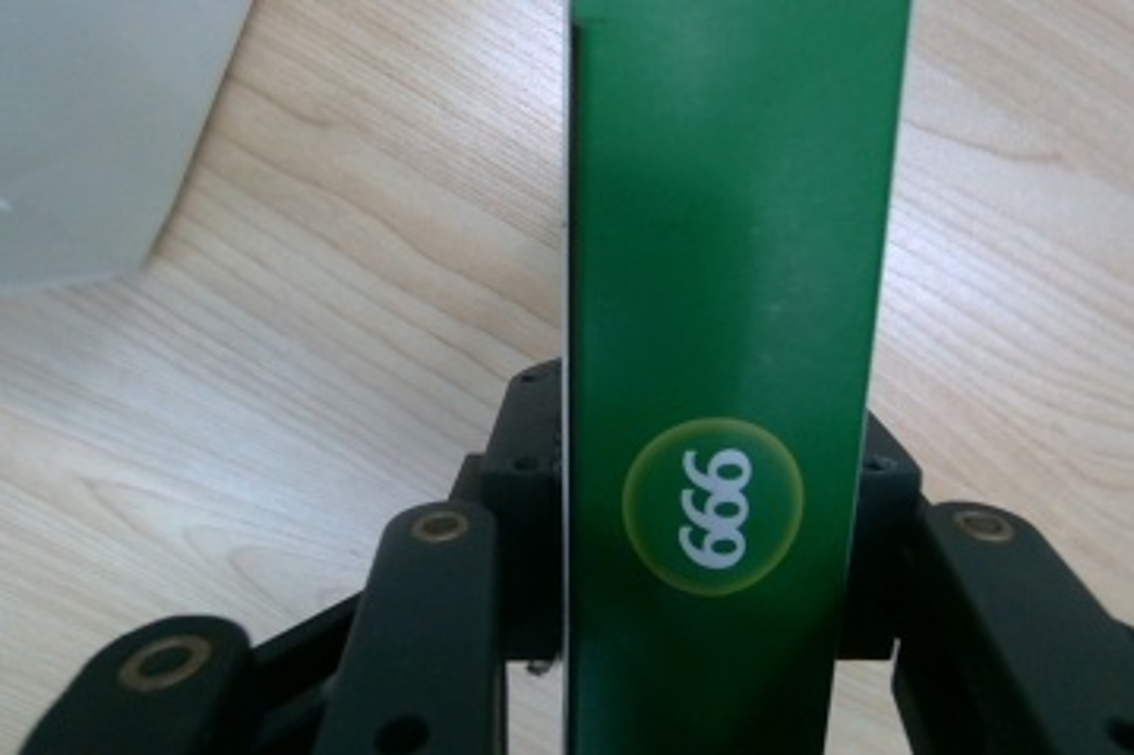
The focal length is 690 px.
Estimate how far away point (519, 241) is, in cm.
19.5
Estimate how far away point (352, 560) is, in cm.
21.2
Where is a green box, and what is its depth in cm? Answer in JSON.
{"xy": [734, 93], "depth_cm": 6.0}
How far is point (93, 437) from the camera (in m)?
0.201
